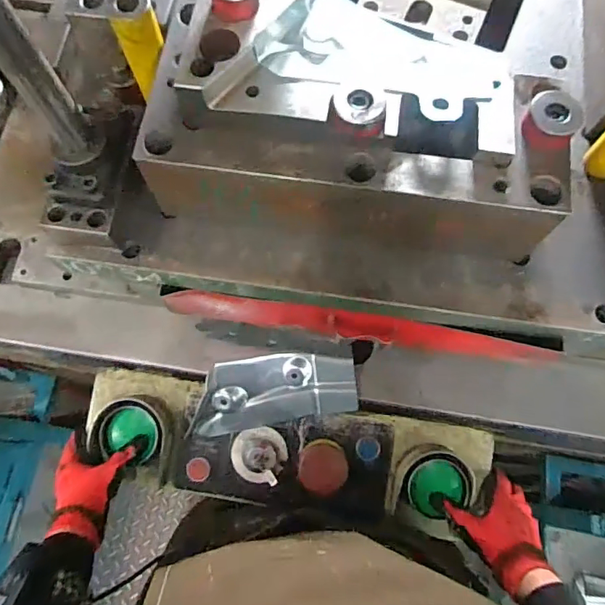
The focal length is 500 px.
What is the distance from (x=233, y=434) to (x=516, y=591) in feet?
1.119

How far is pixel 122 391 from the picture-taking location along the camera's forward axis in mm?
629

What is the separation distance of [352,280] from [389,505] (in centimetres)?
28.1

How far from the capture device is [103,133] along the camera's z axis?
0.475 m

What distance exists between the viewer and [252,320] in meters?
0.603

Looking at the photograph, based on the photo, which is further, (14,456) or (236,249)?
(14,456)

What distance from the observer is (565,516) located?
960 mm

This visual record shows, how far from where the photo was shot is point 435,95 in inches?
17.26

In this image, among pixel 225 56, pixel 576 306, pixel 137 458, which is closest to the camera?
pixel 225 56

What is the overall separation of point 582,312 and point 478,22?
423 mm

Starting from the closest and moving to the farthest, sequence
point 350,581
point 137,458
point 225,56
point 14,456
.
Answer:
1. point 350,581
2. point 225,56
3. point 137,458
4. point 14,456

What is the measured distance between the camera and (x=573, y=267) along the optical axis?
511 millimetres

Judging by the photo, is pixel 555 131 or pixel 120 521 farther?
pixel 120 521

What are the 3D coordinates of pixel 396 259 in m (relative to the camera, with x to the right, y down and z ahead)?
(0.098, -0.045, 0.520)

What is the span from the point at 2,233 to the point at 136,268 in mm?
260

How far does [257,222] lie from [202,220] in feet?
0.186

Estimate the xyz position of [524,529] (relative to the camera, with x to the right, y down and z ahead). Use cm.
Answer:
(23.4, 24.1, 52.8)

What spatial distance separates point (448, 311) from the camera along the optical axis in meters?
0.514

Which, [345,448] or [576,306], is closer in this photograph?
[576,306]

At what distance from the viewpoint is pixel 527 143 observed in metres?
0.439

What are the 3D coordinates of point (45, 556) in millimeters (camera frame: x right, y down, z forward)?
(-225, 222, 436)

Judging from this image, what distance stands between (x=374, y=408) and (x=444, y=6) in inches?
21.73

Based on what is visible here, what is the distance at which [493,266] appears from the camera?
1.696 feet
